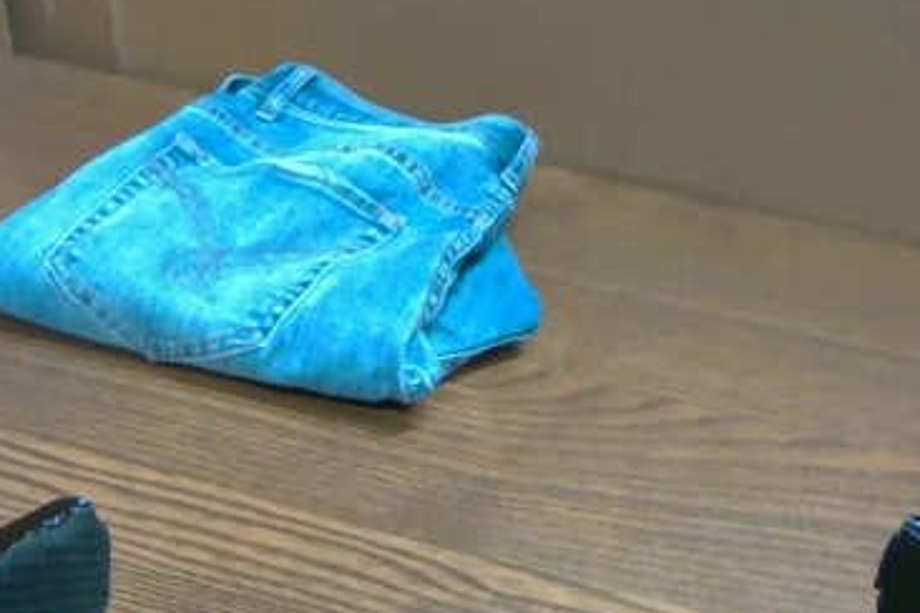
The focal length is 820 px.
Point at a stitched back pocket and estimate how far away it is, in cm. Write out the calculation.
Location: (209, 242)
Opposite edges: (113, 332), (308, 165)
Span in pixels = √((308 - 113)² + (332 - 165)²) = 257 px
Physical span ≈ 12.5 cm
Distance = focal length · physical span / span in pixels = 820 · 12.5 / 257 = 39.9 cm
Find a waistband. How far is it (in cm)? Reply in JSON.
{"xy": [300, 91], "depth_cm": 50.7}
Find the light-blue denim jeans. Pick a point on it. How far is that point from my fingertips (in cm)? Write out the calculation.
Where the fingertips would meet: pixel (492, 547), depth ≈ 9.5 cm
Light-blue denim jeans: pixel (272, 244), depth ≈ 39.8 cm
Forward = object depth - fingertip depth = 39.8 - 9.5 = 30.3 cm
Right of the fingertips ≈ -11.0 cm
Down from the fingertips ≈ -4.0 cm
Straight-line distance = √(forward² + right² + down²) = √(30.3² + (-11.0)² + (-4.0)²) = 32.5 cm
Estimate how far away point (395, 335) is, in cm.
34.1
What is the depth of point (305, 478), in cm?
32.3
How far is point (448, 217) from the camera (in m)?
0.438
